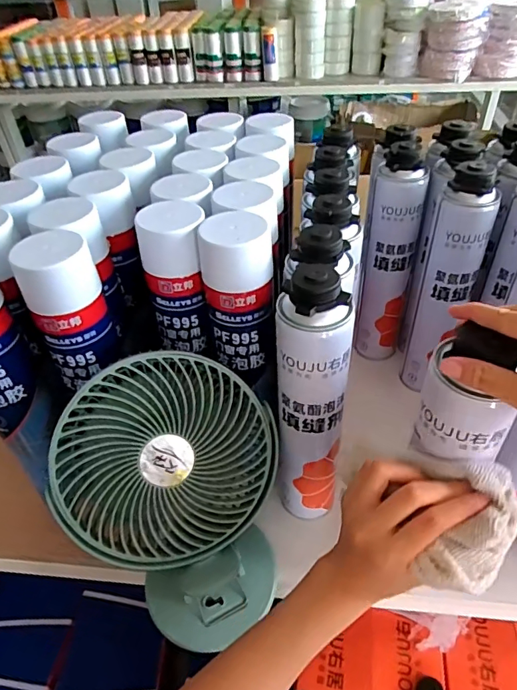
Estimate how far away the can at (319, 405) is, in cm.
45.5
